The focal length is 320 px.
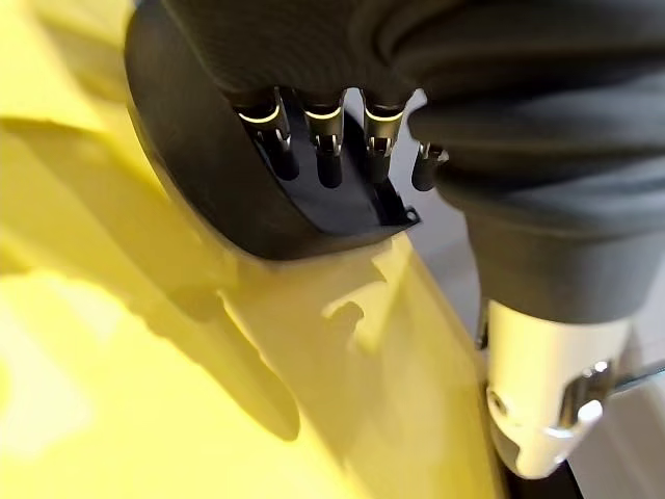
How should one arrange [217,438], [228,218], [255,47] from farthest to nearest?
[228,218] > [217,438] > [255,47]

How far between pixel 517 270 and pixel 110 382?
116 millimetres

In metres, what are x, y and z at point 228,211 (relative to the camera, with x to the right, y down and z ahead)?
(-0.052, -0.027, 0.152)

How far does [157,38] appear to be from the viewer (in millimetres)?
126

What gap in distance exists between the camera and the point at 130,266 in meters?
0.121

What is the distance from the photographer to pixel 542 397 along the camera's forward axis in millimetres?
70

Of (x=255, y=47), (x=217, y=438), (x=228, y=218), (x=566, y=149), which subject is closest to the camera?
(x=566, y=149)

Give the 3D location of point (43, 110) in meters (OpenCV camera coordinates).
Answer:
(-0.113, -0.060, 0.123)

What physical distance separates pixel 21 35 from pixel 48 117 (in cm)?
4.4

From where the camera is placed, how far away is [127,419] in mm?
99

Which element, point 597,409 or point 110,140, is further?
point 110,140

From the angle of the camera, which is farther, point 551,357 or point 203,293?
point 203,293

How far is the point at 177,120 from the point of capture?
0.139 m

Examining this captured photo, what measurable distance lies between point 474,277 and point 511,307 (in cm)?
68.0

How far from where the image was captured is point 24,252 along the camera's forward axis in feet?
0.322

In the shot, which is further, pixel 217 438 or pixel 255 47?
pixel 217 438

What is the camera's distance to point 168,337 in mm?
120

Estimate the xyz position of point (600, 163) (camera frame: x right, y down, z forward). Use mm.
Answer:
(38, -15, 48)

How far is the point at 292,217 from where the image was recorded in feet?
0.485

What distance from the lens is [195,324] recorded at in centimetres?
13.0

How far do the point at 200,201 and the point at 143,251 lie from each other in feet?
0.122

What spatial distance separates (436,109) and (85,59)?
0.174m
